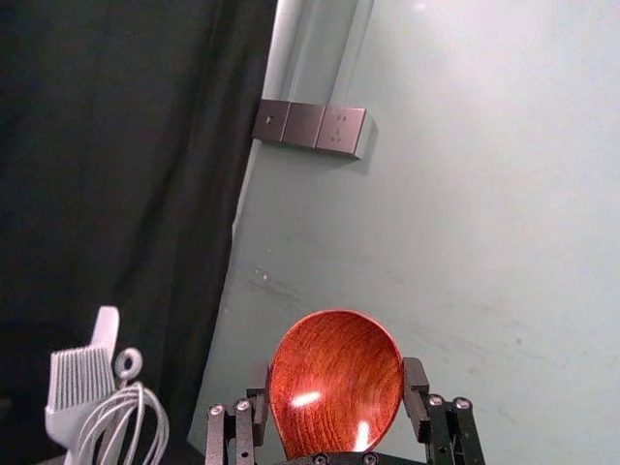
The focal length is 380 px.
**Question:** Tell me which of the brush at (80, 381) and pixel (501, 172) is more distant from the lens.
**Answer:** pixel (501, 172)

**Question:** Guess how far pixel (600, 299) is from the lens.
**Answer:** approx. 54 cm

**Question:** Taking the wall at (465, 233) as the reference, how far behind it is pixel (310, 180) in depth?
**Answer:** approx. 17 cm

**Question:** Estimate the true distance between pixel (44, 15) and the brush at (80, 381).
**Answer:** approx. 64 cm

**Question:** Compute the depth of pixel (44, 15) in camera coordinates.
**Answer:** approx. 60 cm

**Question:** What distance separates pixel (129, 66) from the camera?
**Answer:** approx. 70 cm

